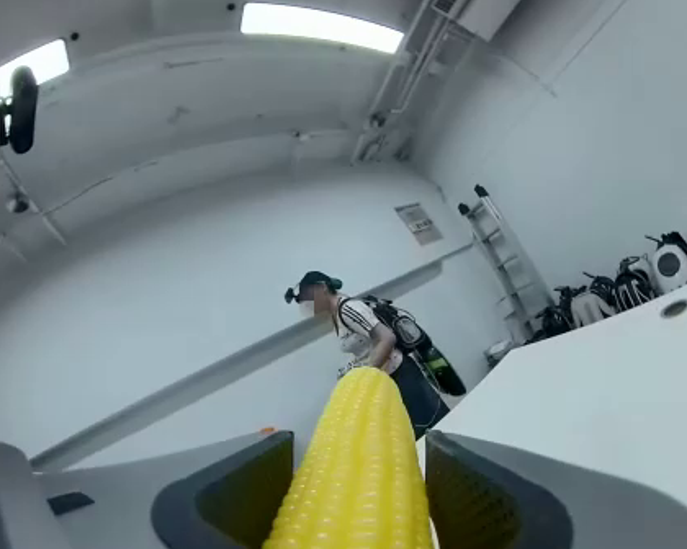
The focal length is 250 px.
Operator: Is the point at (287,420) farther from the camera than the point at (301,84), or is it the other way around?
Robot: the point at (301,84)
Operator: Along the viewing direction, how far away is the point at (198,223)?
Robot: about 2.03 m
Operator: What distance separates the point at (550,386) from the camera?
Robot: about 0.38 m
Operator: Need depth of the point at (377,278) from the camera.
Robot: about 2.23 m
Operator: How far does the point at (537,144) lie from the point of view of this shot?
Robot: about 1.97 m
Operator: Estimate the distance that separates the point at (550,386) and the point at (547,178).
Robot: about 2.58 m
